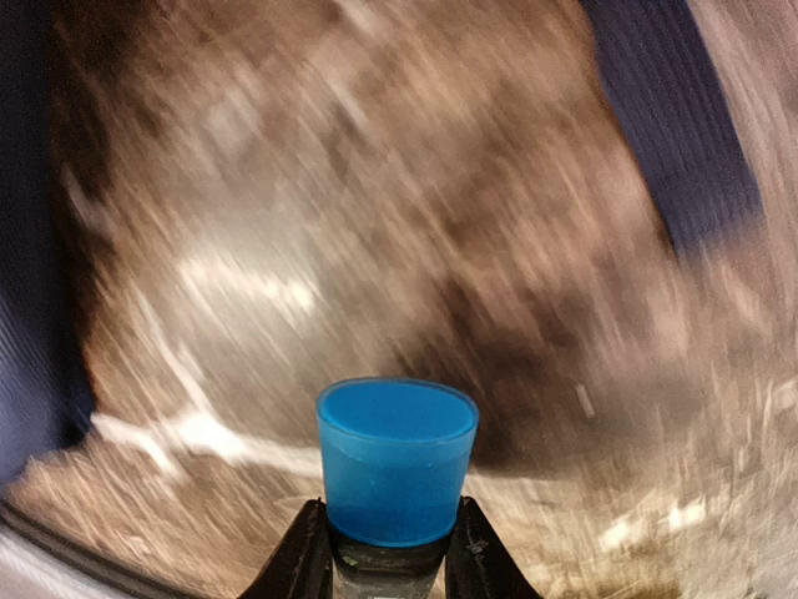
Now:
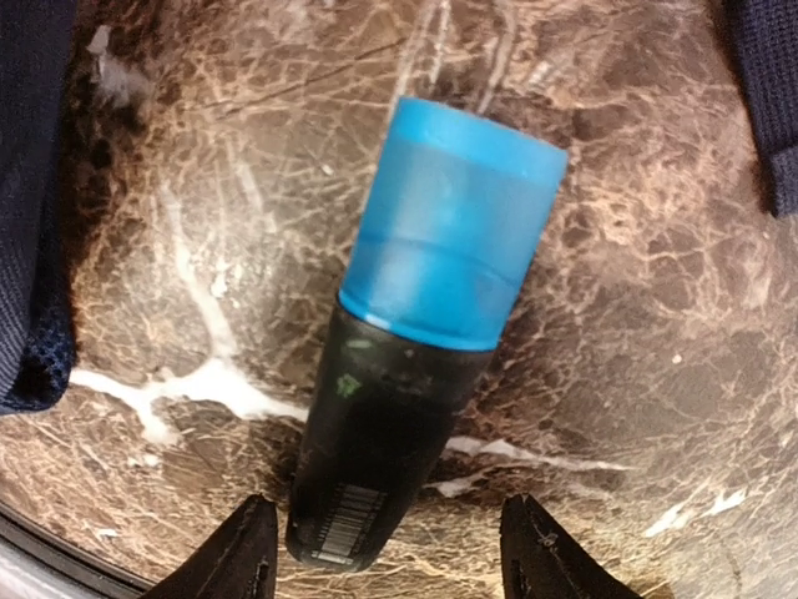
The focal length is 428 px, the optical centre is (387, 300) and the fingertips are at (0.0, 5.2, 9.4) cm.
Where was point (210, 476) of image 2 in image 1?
[212, 502]
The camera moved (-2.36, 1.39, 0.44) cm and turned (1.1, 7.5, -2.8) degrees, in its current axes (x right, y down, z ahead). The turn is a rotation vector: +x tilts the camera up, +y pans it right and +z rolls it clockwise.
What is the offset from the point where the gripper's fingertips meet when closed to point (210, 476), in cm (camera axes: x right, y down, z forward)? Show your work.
Match in image 1: (212, 502)
Lens distortion: too large to triangulate
Depth ≈ 9.7 cm
Right of the camera ≈ -4.6 cm
Down from the camera ≈ 4.5 cm
From the fingertips = (right, down, depth) - fingertips = (-4.6, 4.5, 9.7) - (0.0, 5.2, 9.4) = (-4.6, -0.7, 0.3) cm
Between the fingers? maybe
